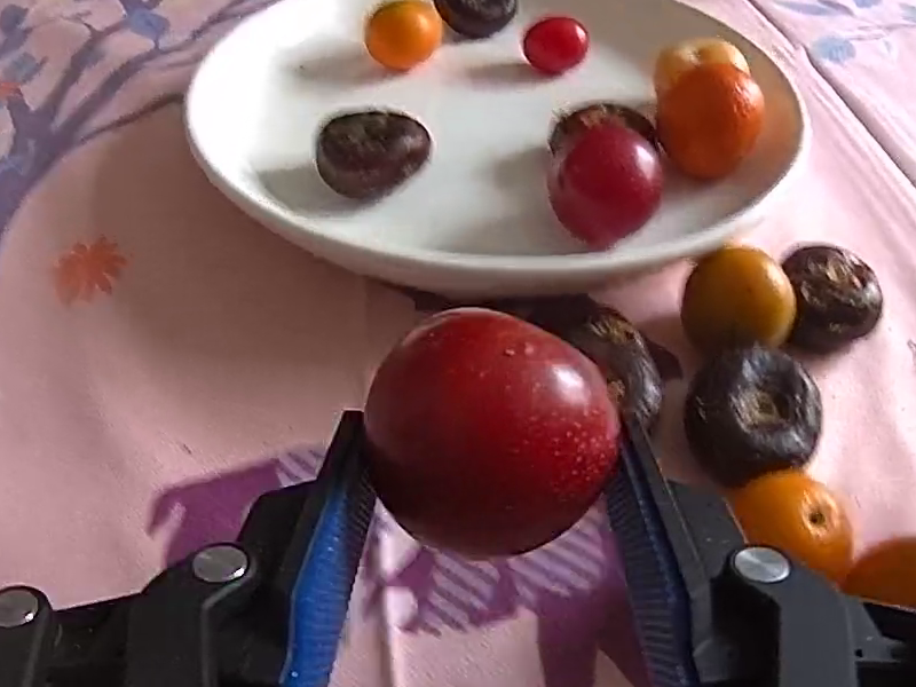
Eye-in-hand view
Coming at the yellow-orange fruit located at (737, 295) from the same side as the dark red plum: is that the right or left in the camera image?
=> left
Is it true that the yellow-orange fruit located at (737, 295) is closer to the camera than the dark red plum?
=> no
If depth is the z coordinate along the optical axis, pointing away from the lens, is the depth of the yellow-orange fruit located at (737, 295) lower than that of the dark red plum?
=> no
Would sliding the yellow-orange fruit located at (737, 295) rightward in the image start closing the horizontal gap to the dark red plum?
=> no
